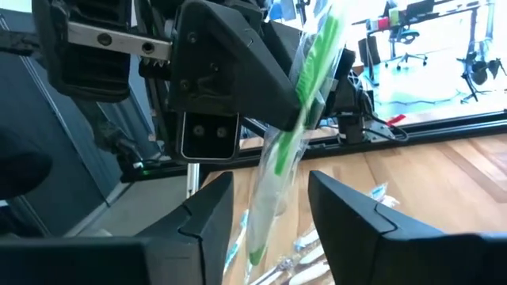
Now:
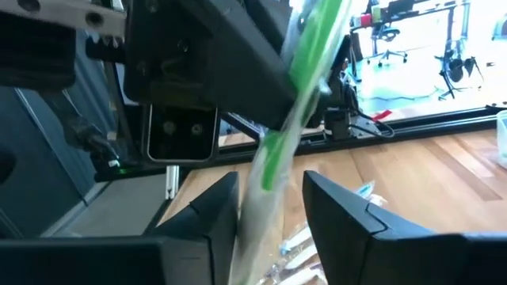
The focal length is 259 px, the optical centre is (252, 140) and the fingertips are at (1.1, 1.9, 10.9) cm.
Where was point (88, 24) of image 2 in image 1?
[143, 51]
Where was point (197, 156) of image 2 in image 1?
[222, 155]
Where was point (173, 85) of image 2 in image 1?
[207, 97]
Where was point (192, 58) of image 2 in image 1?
[221, 76]
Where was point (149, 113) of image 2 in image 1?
[183, 118]
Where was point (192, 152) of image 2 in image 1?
[217, 152]
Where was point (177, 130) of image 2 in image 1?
[205, 133]
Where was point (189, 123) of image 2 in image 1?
[215, 126]
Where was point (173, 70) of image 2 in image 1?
[207, 86]
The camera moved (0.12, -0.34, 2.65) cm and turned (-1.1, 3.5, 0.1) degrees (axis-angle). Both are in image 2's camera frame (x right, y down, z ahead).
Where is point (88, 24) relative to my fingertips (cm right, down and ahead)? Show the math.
Same point in image 1: (143, 51)
Lens distortion: small
With the camera's turn undone = (143, 51) rotated by (1.1, -3.5, -0.1) degrees = (123, 43)
Parallax in x = 123 - 88 = 35 px
Pixels from centre = 123 - 252 = -129 px
Depth = (focal length × move right - pixels from centre × move ahead) / parallax = (259 × 0.12 - (-129) × 2.65) / 35 = (31.08 - (-341.85)) / 35 = 372.93 / 35 = 10.7 cm
Right of the camera ≈ -6.9 cm
Down from the camera ≈ -4.9 cm
From the fingertips = (right, down, depth) - fingertips = (-6.9, -4.9, 10.7) - (1.1, 1.9, 10.9) = (-8.0, -6.8, -0.2) cm
Would the fingertips close on that exact spot? no
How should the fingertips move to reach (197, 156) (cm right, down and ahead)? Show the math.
Same point in image 1: (222, 155)
Lens distortion: small
With the camera's turn undone = (222, 155) rotated by (1.1, -3.5, -0.1) degrees = (206, 150)
Parallax in x = 206 - 197 = 9 px, too small to triangulate
Depth by eye ≈ 15.7 cm
Right of the camera = (x - centre x) × depth / focal length = (197 - 252) × 15.7 / 259 = -3.3 cm
Down from the camera = (y - centre y) × depth / focal length = (156 - 140) × 15.7 / 259 = 1.0 cm
From the fingertips = (right, down, depth) - fingertips = (-3.3, 1.0, 15.7) - (1.1, 1.9, 10.9) = (-4.4, -0.9, 4.8) cm
Would the fingertips close on that exact spot? no
